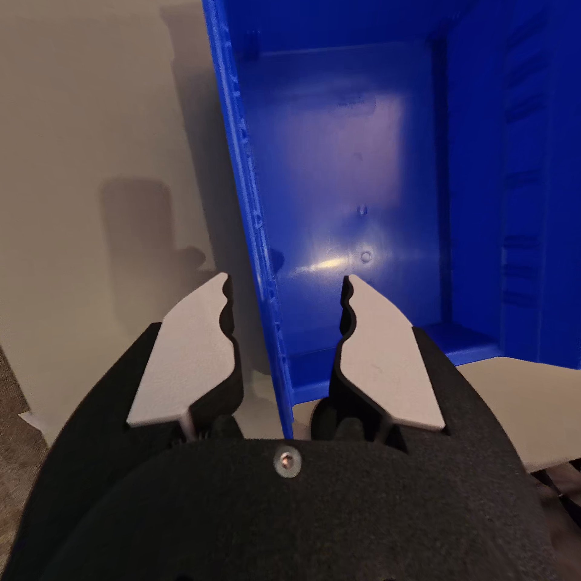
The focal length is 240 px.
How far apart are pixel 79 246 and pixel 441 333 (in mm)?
340

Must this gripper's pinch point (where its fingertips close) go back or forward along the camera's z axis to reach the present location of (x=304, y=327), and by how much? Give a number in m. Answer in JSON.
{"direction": "forward", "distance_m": 0.099}

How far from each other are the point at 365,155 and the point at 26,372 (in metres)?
0.359

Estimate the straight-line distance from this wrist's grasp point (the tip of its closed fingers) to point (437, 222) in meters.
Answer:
0.187

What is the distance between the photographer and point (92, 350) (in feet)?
0.719

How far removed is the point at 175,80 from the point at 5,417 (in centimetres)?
138.8

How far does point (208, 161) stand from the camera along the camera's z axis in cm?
20.5

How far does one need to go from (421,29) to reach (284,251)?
0.210m

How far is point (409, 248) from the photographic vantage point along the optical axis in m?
0.243

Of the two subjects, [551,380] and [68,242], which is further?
[551,380]

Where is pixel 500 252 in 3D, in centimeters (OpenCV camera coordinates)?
(17.7, -3.2, 20.6)

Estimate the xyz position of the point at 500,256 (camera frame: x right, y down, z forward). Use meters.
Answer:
(0.178, -0.029, 0.207)

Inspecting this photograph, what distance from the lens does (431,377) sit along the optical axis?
0.237 feet

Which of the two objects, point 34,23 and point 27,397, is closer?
point 34,23

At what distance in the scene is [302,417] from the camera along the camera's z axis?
0.263 m

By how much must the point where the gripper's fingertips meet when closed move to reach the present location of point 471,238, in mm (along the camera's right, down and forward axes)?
(170, -41, 84)

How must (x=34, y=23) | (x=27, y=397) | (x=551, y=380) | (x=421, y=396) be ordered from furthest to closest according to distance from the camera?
(x=551, y=380), (x=27, y=397), (x=34, y=23), (x=421, y=396)

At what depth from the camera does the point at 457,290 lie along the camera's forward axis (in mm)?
252

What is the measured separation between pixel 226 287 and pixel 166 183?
0.475 ft

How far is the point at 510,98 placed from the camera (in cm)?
17.7

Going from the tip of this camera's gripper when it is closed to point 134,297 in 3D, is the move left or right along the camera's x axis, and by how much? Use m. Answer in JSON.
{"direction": "left", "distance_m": 0.138}

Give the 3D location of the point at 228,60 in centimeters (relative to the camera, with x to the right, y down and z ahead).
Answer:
(-3.3, -12.1, 12.8)

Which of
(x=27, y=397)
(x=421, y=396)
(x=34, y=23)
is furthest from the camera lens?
(x=27, y=397)

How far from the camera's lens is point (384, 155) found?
223 millimetres

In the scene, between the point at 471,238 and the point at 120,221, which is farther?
the point at 471,238

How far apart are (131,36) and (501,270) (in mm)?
346

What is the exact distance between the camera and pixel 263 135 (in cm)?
20.6
